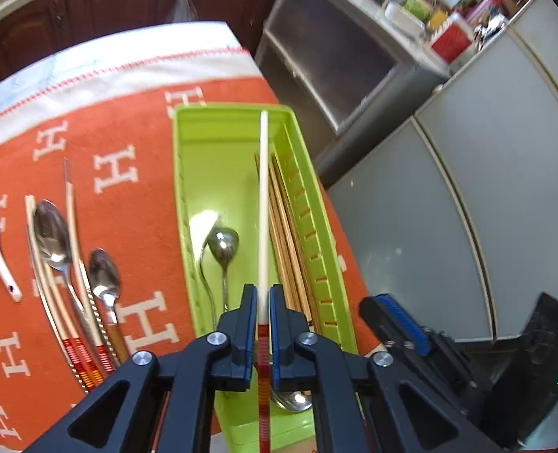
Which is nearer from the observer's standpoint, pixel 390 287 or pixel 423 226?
pixel 423 226

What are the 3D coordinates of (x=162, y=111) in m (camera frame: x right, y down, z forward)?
(-0.132, -0.133, 0.233)

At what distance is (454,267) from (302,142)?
481 millimetres

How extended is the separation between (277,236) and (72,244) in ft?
0.628

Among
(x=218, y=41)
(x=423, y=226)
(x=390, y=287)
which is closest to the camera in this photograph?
(x=218, y=41)

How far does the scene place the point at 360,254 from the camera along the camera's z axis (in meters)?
0.752

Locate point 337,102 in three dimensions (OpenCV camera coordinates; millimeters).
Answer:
(172, -353, 617)

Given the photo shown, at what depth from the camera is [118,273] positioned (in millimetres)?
169

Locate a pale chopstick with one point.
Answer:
(262,214)

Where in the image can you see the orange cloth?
(133, 115)

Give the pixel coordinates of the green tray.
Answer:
(183, 174)

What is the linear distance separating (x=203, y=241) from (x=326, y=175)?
0.722 metres

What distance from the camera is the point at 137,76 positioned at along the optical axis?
236 mm

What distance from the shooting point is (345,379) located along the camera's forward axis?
5.9cm

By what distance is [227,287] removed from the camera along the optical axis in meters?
0.200

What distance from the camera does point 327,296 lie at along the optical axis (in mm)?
204

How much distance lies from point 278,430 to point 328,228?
0.191 meters

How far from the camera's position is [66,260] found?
0.150 m

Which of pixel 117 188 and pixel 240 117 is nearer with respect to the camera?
pixel 117 188

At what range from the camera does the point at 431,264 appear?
51.3 centimetres
